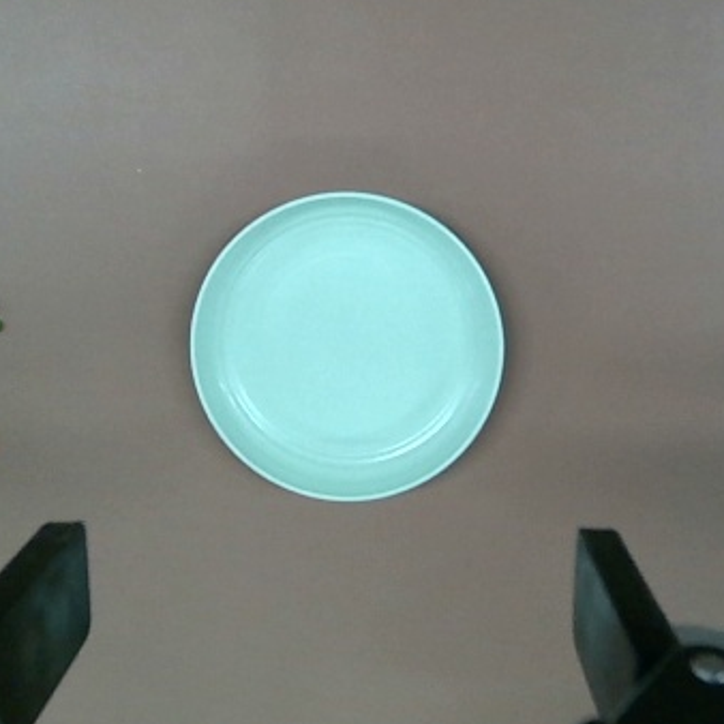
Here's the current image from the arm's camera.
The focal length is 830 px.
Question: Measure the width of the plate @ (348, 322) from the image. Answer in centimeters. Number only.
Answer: 19.8

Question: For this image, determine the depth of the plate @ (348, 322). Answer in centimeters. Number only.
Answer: 54.2

